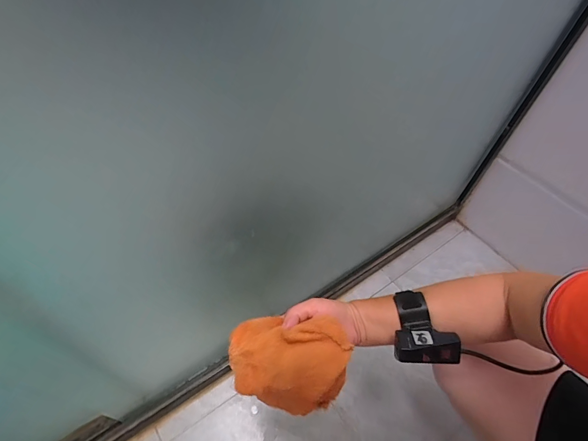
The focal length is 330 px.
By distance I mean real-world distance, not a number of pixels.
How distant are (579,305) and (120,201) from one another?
0.768 meters

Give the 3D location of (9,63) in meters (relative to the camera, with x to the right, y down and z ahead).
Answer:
(-0.514, -0.283, 0.592)

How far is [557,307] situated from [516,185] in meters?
0.492

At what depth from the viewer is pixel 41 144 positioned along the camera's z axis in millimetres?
640

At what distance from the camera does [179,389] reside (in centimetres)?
61.1

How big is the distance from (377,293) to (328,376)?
0.489 meters

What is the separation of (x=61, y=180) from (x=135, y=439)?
0.523 metres

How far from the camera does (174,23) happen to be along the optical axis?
52.5 centimetres

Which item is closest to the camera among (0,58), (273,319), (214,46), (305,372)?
(305,372)

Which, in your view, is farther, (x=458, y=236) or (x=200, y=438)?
(x=458, y=236)

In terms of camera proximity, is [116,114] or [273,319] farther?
[116,114]

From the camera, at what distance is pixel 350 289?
0.793m

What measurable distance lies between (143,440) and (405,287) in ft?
2.086

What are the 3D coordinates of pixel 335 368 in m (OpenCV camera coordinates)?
(0.044, 0.155, 0.344)

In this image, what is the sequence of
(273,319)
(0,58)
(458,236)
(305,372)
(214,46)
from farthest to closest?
(458,236)
(0,58)
(214,46)
(273,319)
(305,372)

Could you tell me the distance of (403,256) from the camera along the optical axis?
2.803 feet

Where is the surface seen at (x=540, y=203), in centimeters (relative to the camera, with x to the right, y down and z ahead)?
(49.7, -3.3, 66.1)

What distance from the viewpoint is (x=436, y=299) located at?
0.395m

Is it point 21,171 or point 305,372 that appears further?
point 21,171

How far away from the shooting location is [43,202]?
0.674 metres

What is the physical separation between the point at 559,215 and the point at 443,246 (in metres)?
0.299

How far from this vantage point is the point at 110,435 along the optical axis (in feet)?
1.830

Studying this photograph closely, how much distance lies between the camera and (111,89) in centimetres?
61.3
